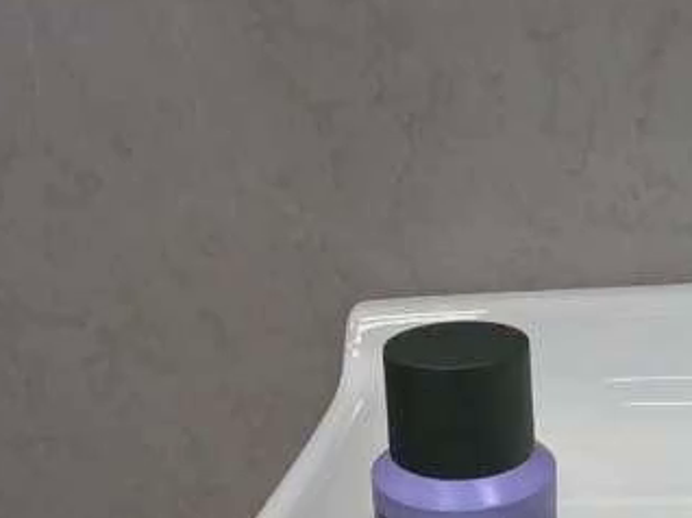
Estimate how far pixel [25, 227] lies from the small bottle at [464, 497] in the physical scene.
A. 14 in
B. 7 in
A.

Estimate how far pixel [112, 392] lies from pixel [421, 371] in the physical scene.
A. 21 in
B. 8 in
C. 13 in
C.

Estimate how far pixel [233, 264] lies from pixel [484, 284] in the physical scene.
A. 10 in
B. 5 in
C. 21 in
B.

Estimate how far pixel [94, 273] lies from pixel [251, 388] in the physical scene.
4 in

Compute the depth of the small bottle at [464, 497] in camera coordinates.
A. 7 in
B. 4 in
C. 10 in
A.

